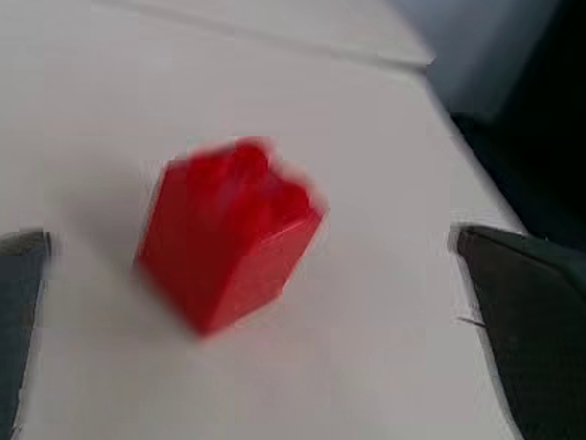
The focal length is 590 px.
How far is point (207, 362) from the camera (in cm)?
16.1
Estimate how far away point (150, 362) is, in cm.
15.5
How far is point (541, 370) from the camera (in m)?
0.077
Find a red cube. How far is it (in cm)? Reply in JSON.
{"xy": [229, 231], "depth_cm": 14.9}
